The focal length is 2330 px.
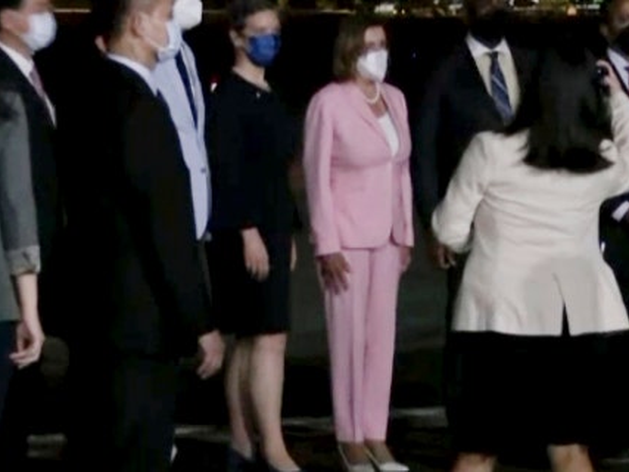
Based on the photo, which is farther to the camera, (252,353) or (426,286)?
(426,286)

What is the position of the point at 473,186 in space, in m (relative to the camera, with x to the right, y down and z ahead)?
(0.52, -0.16, 7.65)

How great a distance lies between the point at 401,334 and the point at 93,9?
534cm

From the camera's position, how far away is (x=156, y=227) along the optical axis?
691 cm

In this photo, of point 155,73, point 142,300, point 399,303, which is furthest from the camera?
point 399,303

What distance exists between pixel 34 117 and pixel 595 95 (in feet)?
6.19

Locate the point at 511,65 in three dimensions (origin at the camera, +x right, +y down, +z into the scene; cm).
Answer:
(82, -71, 968)

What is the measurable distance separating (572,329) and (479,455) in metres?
0.52

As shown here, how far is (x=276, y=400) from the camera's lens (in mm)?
9286

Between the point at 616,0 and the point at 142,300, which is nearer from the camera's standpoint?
the point at 142,300

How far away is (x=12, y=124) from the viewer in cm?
689

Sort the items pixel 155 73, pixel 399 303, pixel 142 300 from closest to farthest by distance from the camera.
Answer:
pixel 142 300
pixel 155 73
pixel 399 303

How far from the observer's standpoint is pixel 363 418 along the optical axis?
9553 millimetres

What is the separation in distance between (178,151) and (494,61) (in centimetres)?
294

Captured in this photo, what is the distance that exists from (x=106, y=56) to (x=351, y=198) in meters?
2.39

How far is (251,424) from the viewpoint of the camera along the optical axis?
373 inches

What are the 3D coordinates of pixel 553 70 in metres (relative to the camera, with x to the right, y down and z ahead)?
(0.78, -0.54, 7.61)

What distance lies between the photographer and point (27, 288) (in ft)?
22.8

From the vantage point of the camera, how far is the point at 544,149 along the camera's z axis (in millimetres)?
7596

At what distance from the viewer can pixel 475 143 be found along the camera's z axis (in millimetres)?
7682

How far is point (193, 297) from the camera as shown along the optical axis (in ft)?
22.9

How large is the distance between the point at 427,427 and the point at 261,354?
5.30ft

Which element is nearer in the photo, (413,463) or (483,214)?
(483,214)
